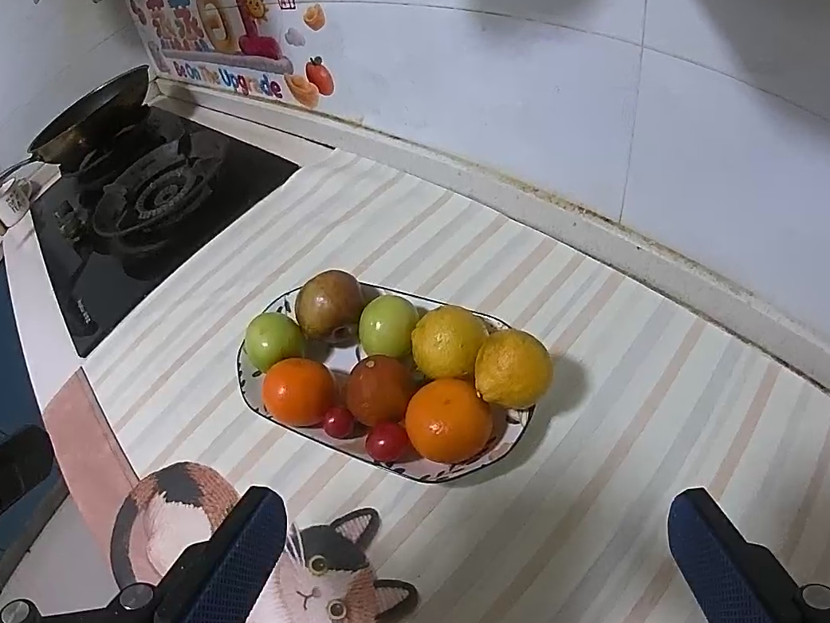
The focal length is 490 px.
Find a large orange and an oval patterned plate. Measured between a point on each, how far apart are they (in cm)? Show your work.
Large orange: at (449, 423), depth ≈ 34.6 cm
Oval patterned plate: at (445, 473), depth ≈ 35.8 cm
Offset in the image plane ≈ 4.0 cm
Depth offset = 35.8 - 34.6 = 1.2 cm
Distance = sqrt(offset in the image plane^2 + depth offset^2) = sqrt(4.0^2 + 1.2^2) = 4.2 cm
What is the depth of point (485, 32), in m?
0.377
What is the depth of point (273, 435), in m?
0.412
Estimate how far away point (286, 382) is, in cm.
36.8
